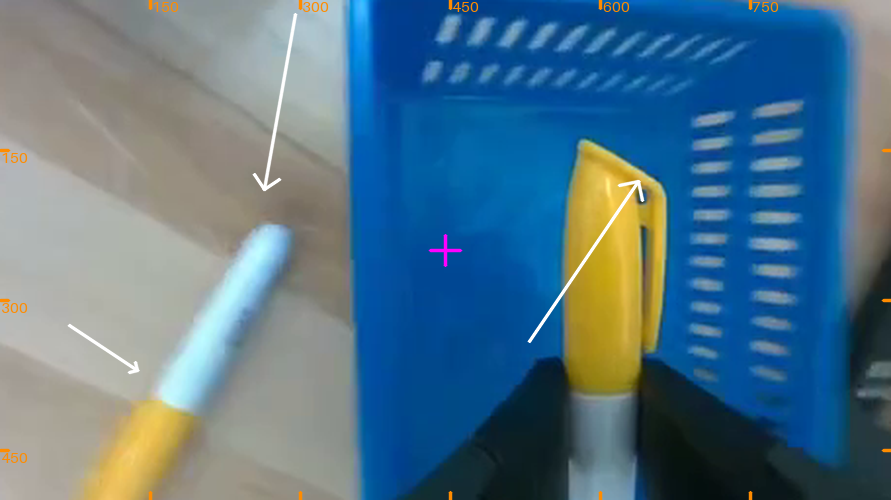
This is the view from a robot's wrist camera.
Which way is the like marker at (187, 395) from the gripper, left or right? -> Should be left.
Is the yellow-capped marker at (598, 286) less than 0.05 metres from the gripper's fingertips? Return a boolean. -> True
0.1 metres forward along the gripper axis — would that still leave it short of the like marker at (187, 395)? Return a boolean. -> False
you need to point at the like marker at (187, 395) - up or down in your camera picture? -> The gripper should go down.
